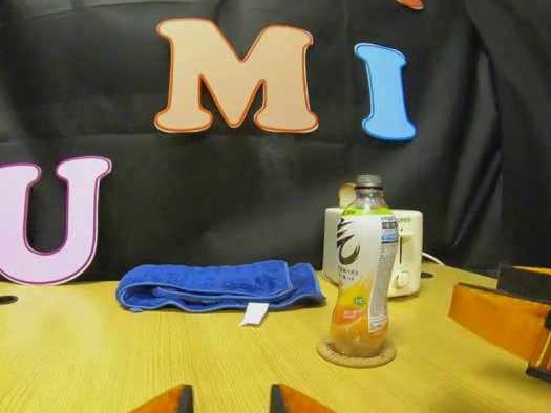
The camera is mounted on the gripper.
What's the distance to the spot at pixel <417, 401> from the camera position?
200 millimeters from the camera.

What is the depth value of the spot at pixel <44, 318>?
357 millimeters, roughly.

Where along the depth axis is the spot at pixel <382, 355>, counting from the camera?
It's roughly 283 millimeters from the lens.

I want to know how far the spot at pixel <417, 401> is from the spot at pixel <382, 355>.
It's about 84 millimeters.

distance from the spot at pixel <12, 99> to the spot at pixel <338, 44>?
About 772 millimeters, straight-line.

